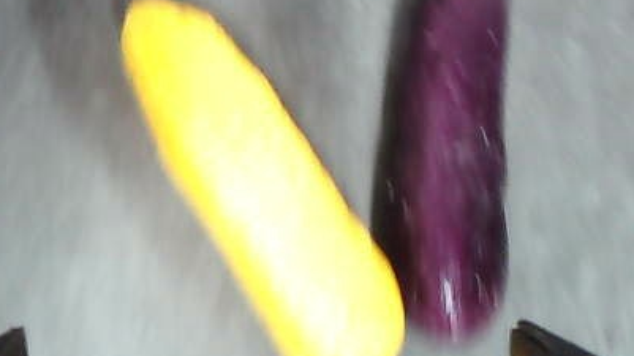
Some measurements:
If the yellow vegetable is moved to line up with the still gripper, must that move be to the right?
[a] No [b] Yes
a
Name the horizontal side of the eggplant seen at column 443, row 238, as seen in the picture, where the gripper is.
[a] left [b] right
a
